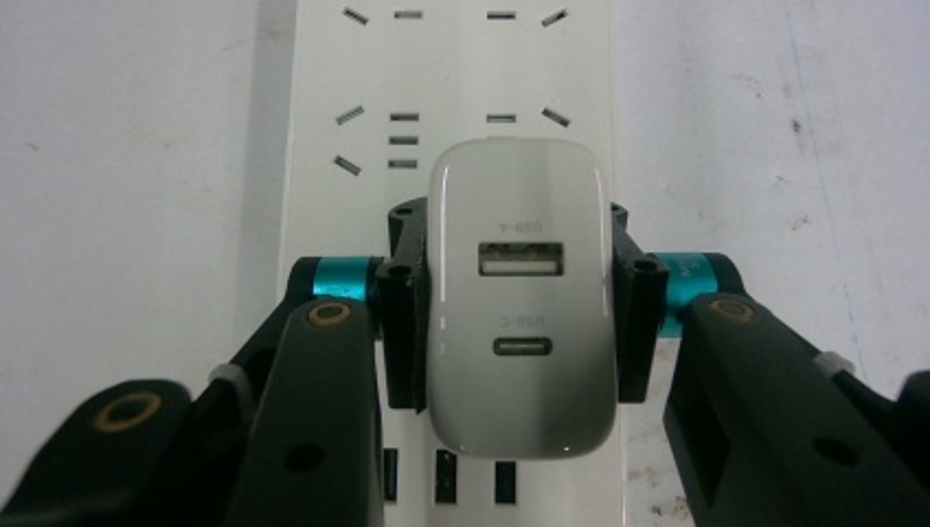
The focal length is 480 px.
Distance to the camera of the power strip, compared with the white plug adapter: farther.
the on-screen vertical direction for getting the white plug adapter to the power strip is up
